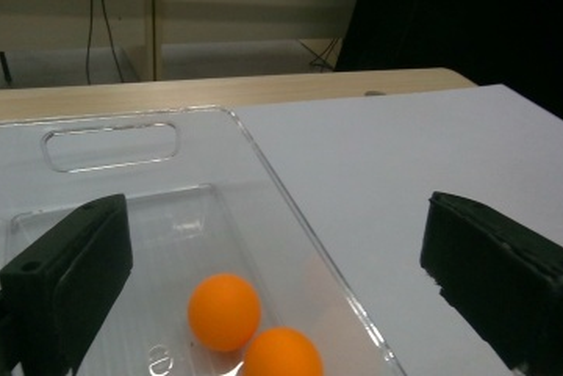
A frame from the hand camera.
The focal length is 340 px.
Prompt: How wide is the orange ball at pixel (224, 301), for grasping purposes in inches? Just the number.
Response: 1.5

